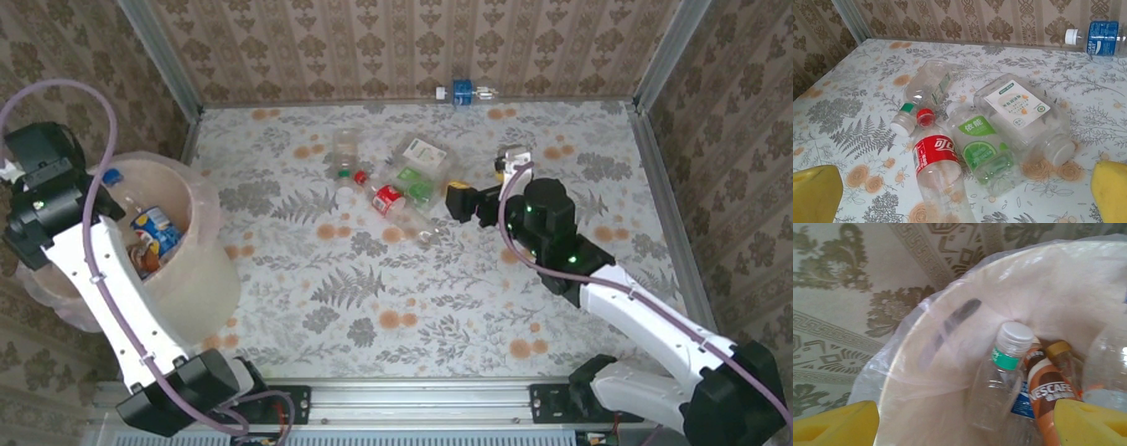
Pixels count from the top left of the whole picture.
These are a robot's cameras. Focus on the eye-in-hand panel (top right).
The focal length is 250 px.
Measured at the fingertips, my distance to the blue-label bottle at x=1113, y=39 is 0.444 meters.
